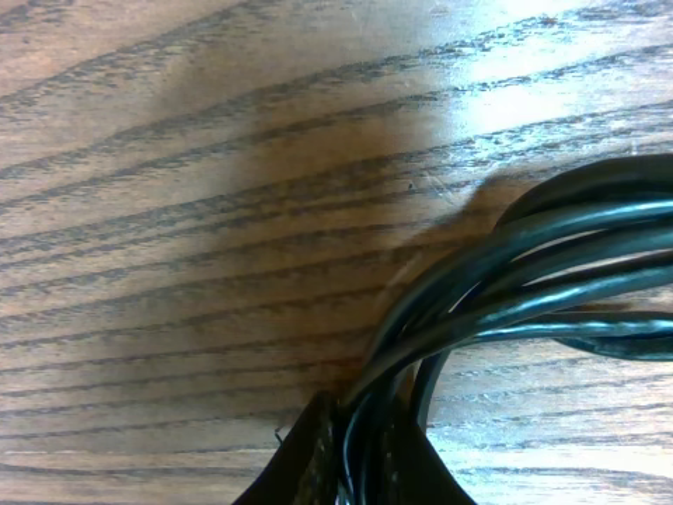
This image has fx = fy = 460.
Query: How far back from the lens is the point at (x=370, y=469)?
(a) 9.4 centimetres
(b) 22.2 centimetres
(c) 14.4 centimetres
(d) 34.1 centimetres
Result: (a) 9.4 centimetres
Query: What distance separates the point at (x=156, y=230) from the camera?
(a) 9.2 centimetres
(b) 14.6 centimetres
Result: (a) 9.2 centimetres
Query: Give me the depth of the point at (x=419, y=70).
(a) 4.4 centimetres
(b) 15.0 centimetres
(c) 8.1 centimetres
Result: (c) 8.1 centimetres
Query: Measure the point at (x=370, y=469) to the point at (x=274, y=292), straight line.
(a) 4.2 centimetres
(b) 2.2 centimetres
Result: (a) 4.2 centimetres
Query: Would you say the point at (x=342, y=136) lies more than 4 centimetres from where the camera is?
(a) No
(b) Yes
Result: (b) Yes
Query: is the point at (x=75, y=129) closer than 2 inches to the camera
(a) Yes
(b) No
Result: (b) No
